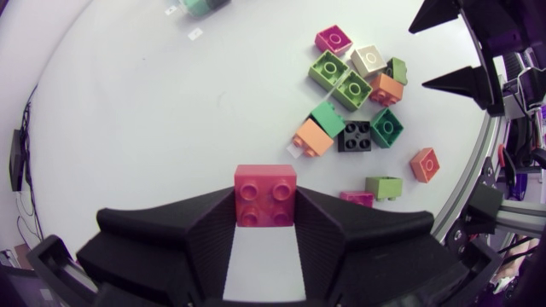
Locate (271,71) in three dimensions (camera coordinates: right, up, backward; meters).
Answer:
(0.008, 0.077, -0.209)

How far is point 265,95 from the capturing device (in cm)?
20.7

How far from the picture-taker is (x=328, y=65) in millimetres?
188

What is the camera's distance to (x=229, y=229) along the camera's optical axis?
0.268 feet

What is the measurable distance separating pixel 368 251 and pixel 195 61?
24.5 centimetres

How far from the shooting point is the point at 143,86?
21.8 centimetres

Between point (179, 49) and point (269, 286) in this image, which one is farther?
point (179, 49)

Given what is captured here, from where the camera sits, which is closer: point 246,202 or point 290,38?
point 246,202

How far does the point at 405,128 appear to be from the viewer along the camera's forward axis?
19.4cm

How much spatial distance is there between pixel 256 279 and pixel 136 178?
0.196m

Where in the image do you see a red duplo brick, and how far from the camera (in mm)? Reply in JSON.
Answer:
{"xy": [265, 195], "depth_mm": 94}

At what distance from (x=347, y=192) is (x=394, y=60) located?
16.0 cm

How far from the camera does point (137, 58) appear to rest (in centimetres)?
22.4

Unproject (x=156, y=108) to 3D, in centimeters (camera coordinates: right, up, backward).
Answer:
(-13.6, 3.8, -21.3)

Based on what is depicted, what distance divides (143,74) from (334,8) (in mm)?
283

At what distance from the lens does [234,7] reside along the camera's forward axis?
22.2 cm

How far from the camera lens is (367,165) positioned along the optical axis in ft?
0.635

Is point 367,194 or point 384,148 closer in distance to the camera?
point 367,194
